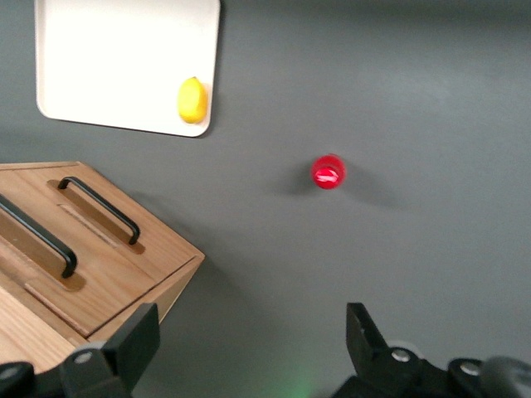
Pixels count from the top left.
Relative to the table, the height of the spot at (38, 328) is 343 mm.
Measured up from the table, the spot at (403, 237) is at 0 mm.
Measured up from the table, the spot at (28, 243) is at 271 mm.
